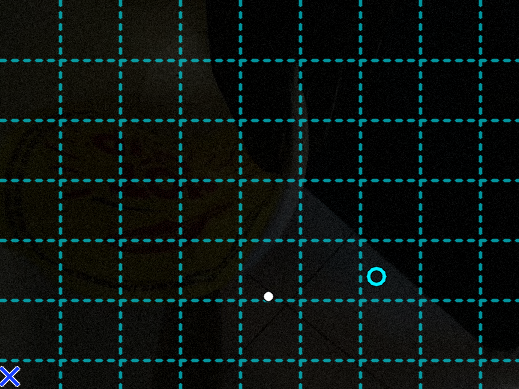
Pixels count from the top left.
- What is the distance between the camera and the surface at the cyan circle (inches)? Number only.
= 28.3
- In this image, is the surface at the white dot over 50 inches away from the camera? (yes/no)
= No
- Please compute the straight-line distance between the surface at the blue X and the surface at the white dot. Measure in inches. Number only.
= 22.6
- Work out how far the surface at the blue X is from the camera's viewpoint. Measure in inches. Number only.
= 31.4
